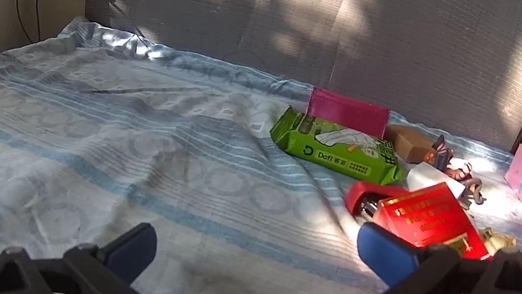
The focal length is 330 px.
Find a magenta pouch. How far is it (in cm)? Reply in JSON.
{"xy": [347, 112], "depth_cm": 37.6}
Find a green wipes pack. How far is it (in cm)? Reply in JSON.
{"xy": [336, 150], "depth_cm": 29.5}
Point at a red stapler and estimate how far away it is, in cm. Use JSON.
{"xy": [365, 197], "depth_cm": 23.9}
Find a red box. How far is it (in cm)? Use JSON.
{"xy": [428, 222], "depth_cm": 18.3}
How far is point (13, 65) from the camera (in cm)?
32.0
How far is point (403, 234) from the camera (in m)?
0.18
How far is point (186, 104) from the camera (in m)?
0.35
